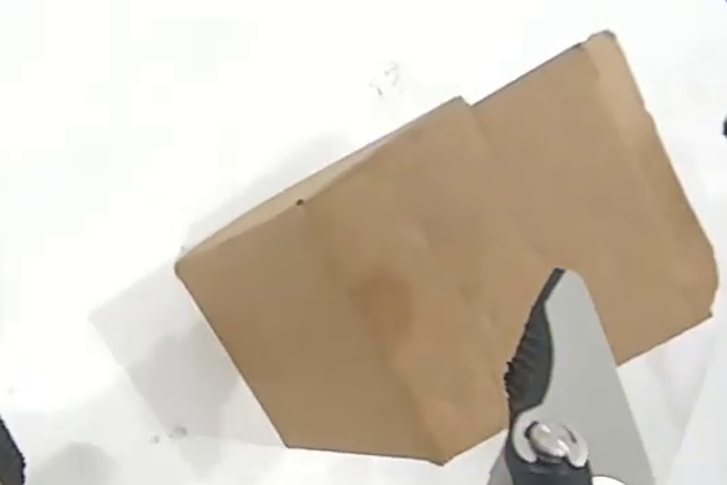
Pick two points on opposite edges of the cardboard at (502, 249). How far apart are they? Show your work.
Physical size ≈ 14.3 cm
Opposite edges: (251, 388), (667, 160)
Size in the image = sqrt((667 - 251)^2 + (388 - 160)^2) = 474 px
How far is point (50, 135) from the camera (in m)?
0.21
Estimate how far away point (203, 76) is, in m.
0.25
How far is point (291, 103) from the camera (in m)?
0.27
